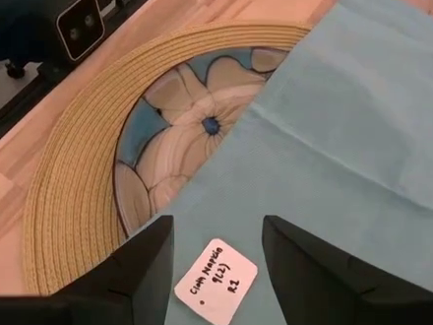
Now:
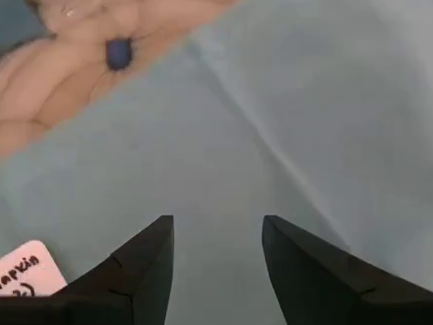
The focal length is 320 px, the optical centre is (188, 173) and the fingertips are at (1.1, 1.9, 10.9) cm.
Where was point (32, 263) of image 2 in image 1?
[219, 252]
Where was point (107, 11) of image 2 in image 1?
[195, 104]
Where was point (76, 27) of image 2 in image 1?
[182, 118]
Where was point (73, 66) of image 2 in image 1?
[189, 139]
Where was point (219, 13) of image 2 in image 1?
[262, 87]
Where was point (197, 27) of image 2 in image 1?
[252, 98]
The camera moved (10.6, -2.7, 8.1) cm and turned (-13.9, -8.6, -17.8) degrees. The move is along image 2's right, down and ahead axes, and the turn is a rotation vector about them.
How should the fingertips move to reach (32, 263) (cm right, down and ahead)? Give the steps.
Match in image 1: (219, 252)
Lens distortion: small
Without the rotation = (219, 252) rotated by (13.9, 8.6, 17.8) degrees = (252, 188)
Parallax in x = 252 − 32 = 220 px
Pixels from centre = 252 − 188 = 64 px
Depth = (focal length × move right − pixels from centre × move ahead) / parallax = (320 × 10.6 − 64 × 8.1) / 220 = (3392 − 518.4) / 220 = 2873.6 / 220 = 13.1 cm
Right of the camera = (x − centre x) × depth / focal length = (32 − 188) × 13.1 / 320 = -6.4 cm
Down from the camera = (y − centre y) × depth / focal length = (263 − 173) × 13.1 / 320 = 3.7 cm
Offset = (right, down, depth) − fingertips = (-6.4, 3.7, 13.1) − (1.1, 1.9, 10.9) = (-7.5, 1.8, 2.2) cm
If I closed now, would that point be between the fingertips? no
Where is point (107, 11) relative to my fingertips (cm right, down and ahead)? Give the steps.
Match in image 1: (195, 104)
Lens distortion: small
Without the rotation = (195, 104) rotated by (13.9, 8.6, 17.8) degrees = (282, 29)
Parallax in x = 282 − 107 = 175 px
Pixels from centre = 282 − 188 = 94 px
Depth = (focal length × move right − pixels from centre × move ahead) / parallax = (320 × 10.6 − 94 × 8.1) / 175 = (3392 − 761.4) / 175 = 2630.6 / 175 = 15.0 cm
Right of the camera = (x − centre x) × depth / focal length = (107 − 188) × 15.0 / 320 = -3.8 cm
Down from the camera = (y − centre y) × depth / focal length = (11 − 173) × 15.0 / 320 = -7.6 cm
Offset = (right, down, depth) − fingertips = (-3.8, -7.6, 15.0) − (1.1, 1.9, 10.9) = (-4.9, -9.5, 4.1) cm
If I closed now, would that point be between the fingertips? no
